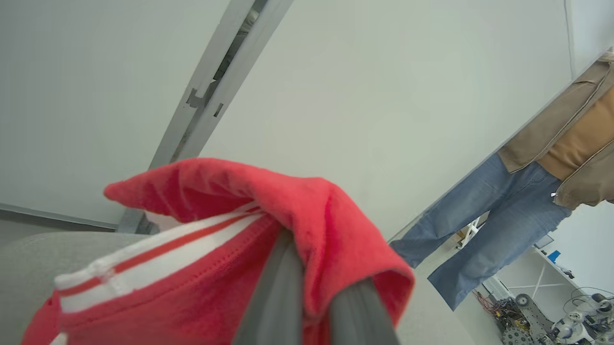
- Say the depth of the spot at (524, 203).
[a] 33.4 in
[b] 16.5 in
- [a] 33.4 in
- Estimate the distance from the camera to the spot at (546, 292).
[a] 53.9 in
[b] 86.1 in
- [b] 86.1 in
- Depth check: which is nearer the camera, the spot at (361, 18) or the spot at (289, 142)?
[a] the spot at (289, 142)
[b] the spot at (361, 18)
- [b] the spot at (361, 18)
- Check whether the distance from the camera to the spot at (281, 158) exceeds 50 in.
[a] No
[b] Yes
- [a] No
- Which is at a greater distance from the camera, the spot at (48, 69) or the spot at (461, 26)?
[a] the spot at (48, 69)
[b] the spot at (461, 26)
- [b] the spot at (461, 26)
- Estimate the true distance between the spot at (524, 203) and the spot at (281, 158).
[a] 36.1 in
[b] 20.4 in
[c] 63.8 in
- [a] 36.1 in
